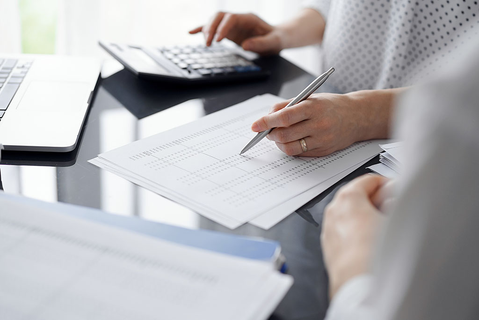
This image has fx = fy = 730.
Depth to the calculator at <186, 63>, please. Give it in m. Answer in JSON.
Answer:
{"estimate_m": 0.950}
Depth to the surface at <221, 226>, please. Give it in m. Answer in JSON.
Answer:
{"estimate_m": 0.638}
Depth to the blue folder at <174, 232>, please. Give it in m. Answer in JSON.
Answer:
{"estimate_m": 0.603}
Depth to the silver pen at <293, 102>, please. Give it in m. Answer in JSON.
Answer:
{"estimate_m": 0.769}
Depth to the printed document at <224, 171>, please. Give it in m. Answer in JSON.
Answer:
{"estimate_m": 0.712}
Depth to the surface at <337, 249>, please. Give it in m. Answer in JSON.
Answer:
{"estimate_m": 0.570}
